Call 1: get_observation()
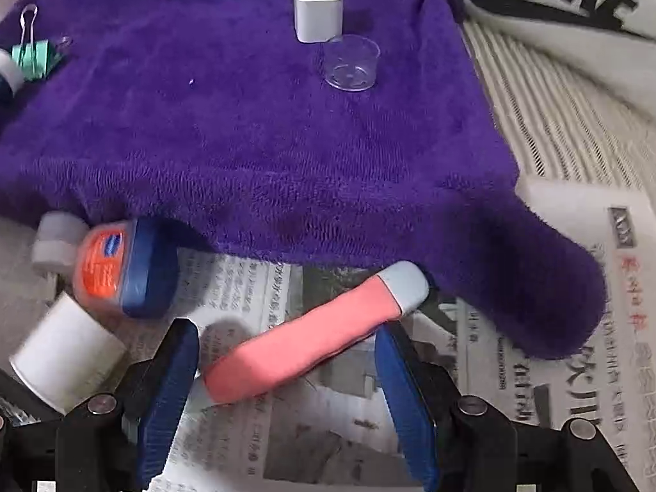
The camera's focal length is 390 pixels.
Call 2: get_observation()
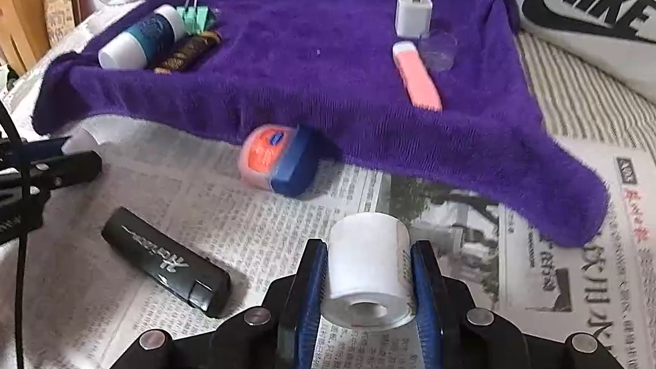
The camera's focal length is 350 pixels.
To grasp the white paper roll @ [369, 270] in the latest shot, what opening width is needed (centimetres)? 2.5 centimetres or so.
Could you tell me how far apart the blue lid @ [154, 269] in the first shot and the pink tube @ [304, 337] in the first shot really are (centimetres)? The distance is about 5.3 centimetres.
